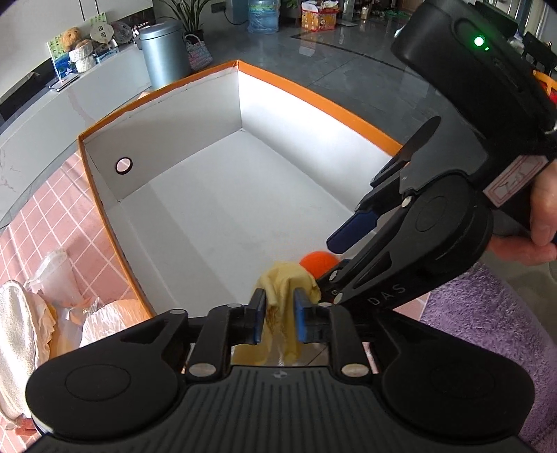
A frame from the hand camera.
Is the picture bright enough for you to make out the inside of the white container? Yes, the scene is well lit and the inside of the container is clear to see.
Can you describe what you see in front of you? I see a white rectangular container with an orange-brown rim, my black gripper holding something at its near edge, crumpled pale items on a striped cloth to the left, and someone's fingers at the right.
Checking: how far is the box at pixel (334, 108) from my camera right now (cm)? 21.8
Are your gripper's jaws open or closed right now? Mostly closed, around an item
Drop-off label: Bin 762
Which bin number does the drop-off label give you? The label says bin 762.
